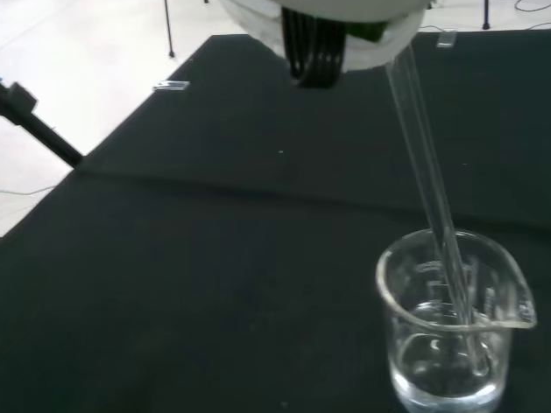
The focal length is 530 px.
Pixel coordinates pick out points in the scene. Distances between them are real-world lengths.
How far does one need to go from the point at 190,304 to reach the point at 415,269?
0.19m

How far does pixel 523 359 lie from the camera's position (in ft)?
1.09

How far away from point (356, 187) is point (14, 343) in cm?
30.8

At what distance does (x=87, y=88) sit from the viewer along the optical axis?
2.54 m

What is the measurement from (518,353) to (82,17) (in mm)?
3449

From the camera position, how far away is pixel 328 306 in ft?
1.28

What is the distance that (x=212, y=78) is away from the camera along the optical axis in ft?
2.31

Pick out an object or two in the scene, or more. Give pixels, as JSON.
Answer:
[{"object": "beaker", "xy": [453, 328]}, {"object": "glass rod", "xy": [431, 201]}]

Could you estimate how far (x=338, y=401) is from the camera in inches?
13.13

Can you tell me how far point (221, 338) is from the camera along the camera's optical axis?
0.39 metres

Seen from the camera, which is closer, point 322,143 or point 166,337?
point 166,337

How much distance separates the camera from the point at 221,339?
385 mm

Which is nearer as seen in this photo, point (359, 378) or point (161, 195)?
point (359, 378)

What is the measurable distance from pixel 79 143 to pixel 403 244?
2091mm

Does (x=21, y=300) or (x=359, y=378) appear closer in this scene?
(x=359, y=378)

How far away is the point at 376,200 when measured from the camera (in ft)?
1.53

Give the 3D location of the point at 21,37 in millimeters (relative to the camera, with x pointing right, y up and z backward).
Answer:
(-1509, 1010, -3221)

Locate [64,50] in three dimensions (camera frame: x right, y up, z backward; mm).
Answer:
(-1145, 850, -2938)
